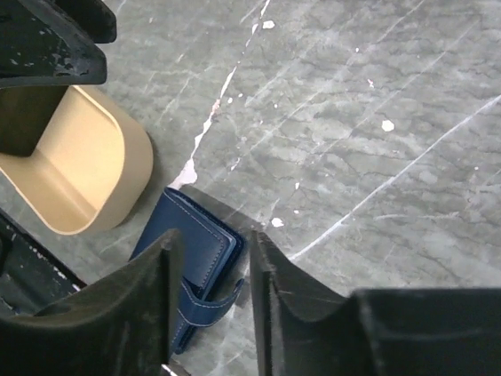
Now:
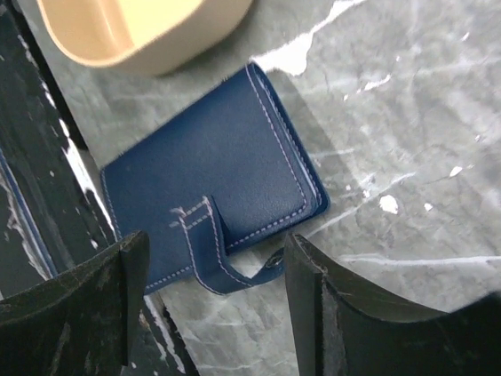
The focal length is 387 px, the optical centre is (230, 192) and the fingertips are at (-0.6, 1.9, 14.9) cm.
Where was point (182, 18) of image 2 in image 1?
[116, 183]
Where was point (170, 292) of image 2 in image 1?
[188, 359]
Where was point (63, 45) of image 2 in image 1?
[57, 229]
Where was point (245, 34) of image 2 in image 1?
[158, 176]
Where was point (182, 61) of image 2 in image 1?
[130, 208]
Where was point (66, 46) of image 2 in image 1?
[59, 229]
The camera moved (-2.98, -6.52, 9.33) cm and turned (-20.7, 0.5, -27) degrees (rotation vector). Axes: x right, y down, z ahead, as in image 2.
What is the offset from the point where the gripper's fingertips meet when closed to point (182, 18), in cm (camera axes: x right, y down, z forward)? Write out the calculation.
In image 1: (116, 183)
Lens distortion: small
Corrected for the turn = (116, 183) rotated by (20.7, -0.5, 27) degrees = (154, -19)
Disparity in y = -19 - 18 = -37 px
Pixels from centre = -19 - 192 = -211 px
Depth = (focal length × move down - pixels from centre × move ahead) / disparity = (387 × (-6.52) - (-211) × 9.33) / (-37) = (-2523.24 - (-1968.63)) / (-37) = -554.61 / (-37) = 15.0 cm
Right of the camera = (x - centre x) × depth / focal length = (182 - 230) × 15.0 / 387 = -1.9 cm
Down from the camera = (y - centre y) × depth / focal length = (18 - 192) × 15.0 / 387 = -6.7 cm
From the fingertips = (right, down, depth) - fingertips = (-1.9, -6.7, 15.0) - (-0.6, 1.9, 14.9) = (-1.3, -8.6, 0.1) cm
Between the fingers? no
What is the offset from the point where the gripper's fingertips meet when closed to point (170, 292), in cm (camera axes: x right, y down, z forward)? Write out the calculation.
In image 1: (188, 359)
Lens distortion: small
Corrected for the turn = (188, 359) rotated by (20.7, -0.5, 27) degrees = (153, 180)
Disparity in y = 180 - 292 = -112 px
Pixels from centre = 180 - 192 = -12 px
Depth = (focal length × move down - pixels from centre × move ahead) / disparity = (387 × (-6.52) - (-12) × 9.33) / (-112) = (-2523.24 - (-111.96)) / (-112) = -2411.28 / (-112) = 21.5 cm
Right of the camera = (x - centre x) × depth / focal length = (170 - 230) × 21.5 / 387 = -3.3 cm
Down from the camera = (y - centre y) × depth / focal length = (292 - 192) × 21.5 / 387 = 5.6 cm
From the fingertips = (right, down, depth) - fingertips = (-3.3, 5.6, 21.5) - (-0.6, 1.9, 14.9) = (-2.7, 3.7, 6.6) cm
Between the fingers? no
